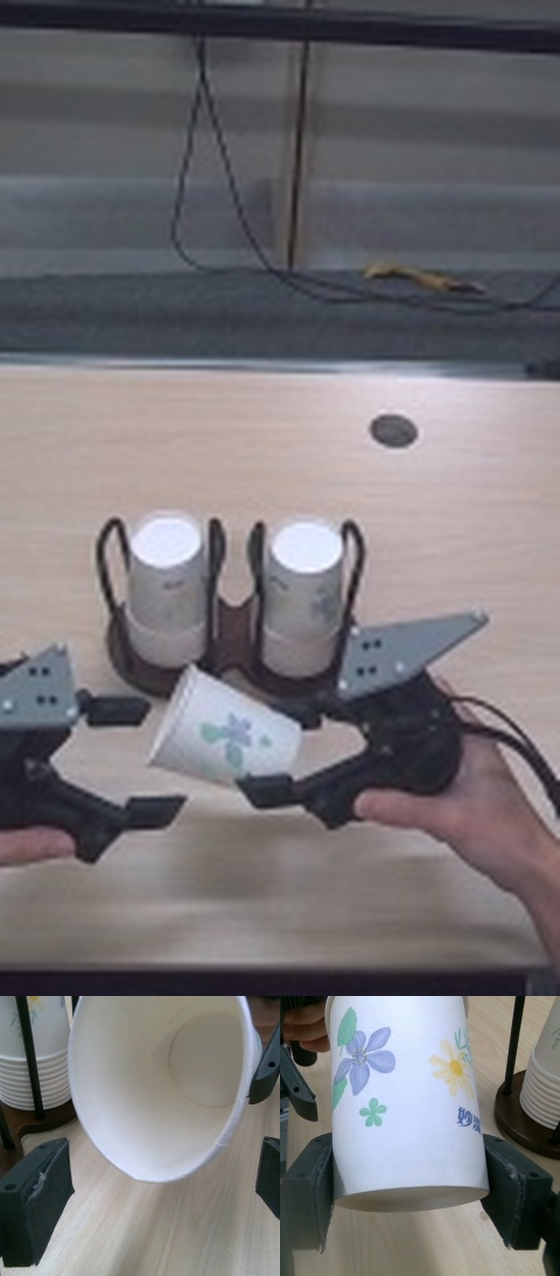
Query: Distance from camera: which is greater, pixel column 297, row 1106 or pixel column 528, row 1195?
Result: pixel column 297, row 1106
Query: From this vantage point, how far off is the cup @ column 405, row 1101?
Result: 65 mm
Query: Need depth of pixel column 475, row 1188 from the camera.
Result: 74 mm
